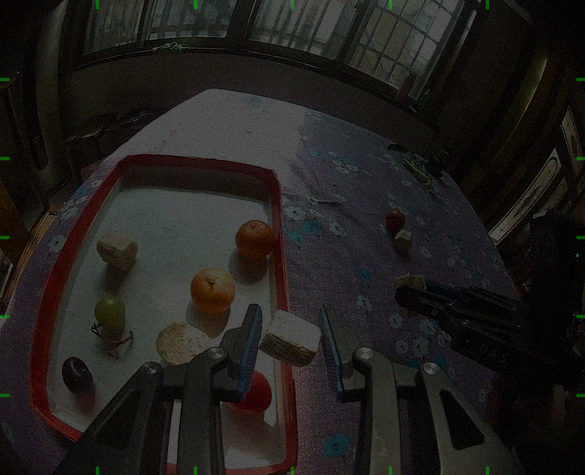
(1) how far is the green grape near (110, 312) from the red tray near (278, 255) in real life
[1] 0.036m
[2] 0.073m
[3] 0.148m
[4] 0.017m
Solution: 3
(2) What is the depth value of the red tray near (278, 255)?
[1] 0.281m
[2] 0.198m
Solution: 2
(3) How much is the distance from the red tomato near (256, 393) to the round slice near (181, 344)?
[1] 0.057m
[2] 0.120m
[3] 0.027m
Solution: 1
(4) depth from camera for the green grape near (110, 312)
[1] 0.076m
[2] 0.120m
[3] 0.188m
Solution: 2
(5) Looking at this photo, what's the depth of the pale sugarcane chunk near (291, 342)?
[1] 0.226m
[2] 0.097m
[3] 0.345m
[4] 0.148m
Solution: 2
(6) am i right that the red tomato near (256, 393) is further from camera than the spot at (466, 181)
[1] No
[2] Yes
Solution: 1
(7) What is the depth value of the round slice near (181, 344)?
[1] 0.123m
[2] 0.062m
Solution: 1
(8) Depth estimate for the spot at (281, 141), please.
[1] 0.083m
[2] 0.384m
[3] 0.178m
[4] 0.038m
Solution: 2
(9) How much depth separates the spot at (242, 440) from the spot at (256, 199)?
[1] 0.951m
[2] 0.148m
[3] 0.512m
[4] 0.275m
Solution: 2
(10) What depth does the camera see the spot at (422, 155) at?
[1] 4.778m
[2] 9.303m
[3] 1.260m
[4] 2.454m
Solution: 3
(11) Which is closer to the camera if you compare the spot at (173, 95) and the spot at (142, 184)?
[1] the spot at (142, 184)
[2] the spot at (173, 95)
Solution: 1
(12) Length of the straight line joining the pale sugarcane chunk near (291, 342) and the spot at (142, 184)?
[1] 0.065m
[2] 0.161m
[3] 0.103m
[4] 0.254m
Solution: 4
